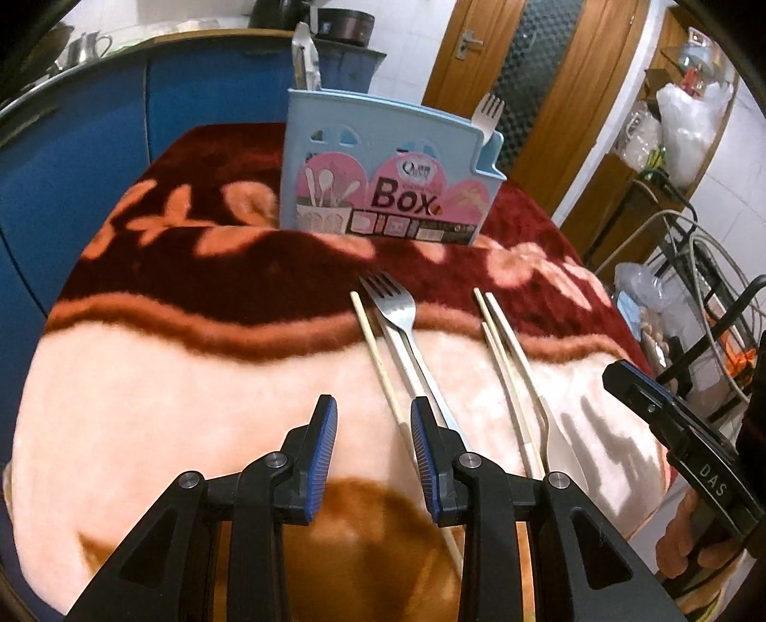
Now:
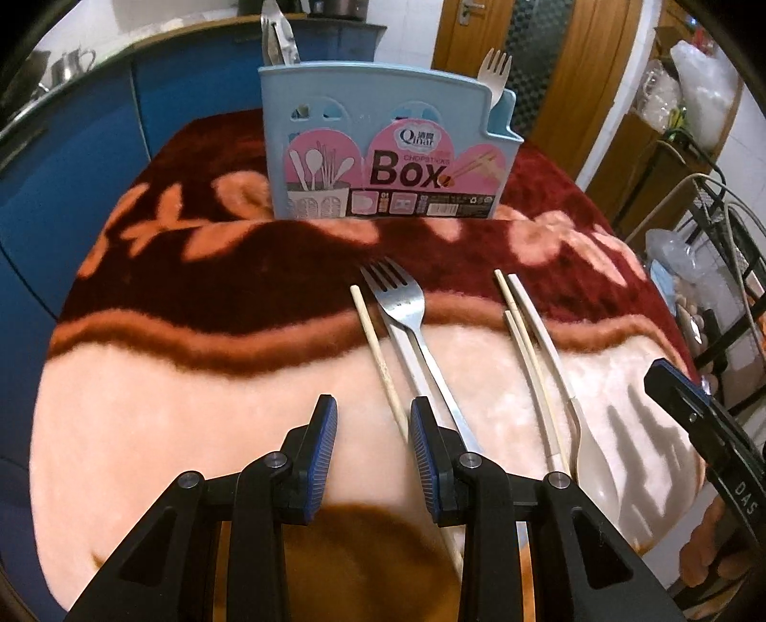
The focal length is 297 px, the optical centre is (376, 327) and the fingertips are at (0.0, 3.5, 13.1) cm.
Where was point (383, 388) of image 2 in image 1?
[379, 380]
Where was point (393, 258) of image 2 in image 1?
[387, 271]
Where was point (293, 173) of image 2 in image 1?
[305, 189]
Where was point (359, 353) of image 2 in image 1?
[358, 348]
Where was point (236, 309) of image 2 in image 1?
[246, 303]
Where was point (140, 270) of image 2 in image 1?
[148, 260]
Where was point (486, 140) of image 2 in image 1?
[474, 176]
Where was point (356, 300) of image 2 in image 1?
[355, 304]
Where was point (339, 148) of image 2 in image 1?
[348, 171]
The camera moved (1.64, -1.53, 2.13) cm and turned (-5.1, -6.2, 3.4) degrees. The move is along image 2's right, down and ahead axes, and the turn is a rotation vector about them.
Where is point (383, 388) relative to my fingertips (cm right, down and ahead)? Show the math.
Same point in image 1: (379, 380)
Lens distortion: small
Without the rotation = (379, 380) rotated by (5.1, 6.2, -3.4) degrees = (413, 352)
Shift in y = 352 - 388 = -36 px
Pixels from centre = 352 - 327 = 25 px
Depth = (focal length × move down - pixels from centre × move ahead) / shift = (297 × (-1.53) - 25 × 2.13) / (-36) = (-454.41 - 53.25) / (-36) = -507.66 / (-36) = 14.1 cm
Right of the camera = (x - centre x) × depth / focal length = (383 - 376) × 14.1 / 297 = 0.3 cm
Down from the camera = (y - centre y) × depth / focal length = (388 - 327) × 14.1 / 297 = 2.9 cm
From the fingertips = (right, down, depth) - fingertips = (0.3, 2.9, 14.1) - (0.0, 3.5, 13.1) = (0.3, -0.6, 1.0) cm
Would the fingertips close on that exact spot? maybe
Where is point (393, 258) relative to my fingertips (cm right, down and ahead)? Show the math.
Same point in image 1: (387, 271)
Lens distortion: small
Without the rotation = (387, 271) rotated by (5.1, 6.2, -3.4) degrees = (416, 241)
Shift in x = 416 - 393 = 23 px
Pixels from centre = 416 - 376 = 40 px
Depth = (focal length × move right - pixels from centre × move ahead) / shift = (297 × 1.64 - 40 × 2.13) / 23 = (487.08 - 85.2) / 23 = 401.88 / 23 = 17.5 cm
Right of the camera = (x - centre x) × depth / focal length = (393 - 376) × 17.5 / 297 = 1.0 cm
Down from the camera = (y - centre y) × depth / focal length = (258 - 327) × 17.5 / 297 = -4.1 cm
From the fingertips = (right, down, depth) - fingertips = (1.0, -4.1, 17.5) - (0.0, 3.5, 13.1) = (1.0, -7.6, 4.4) cm
Would the fingertips close on that exact spot? no
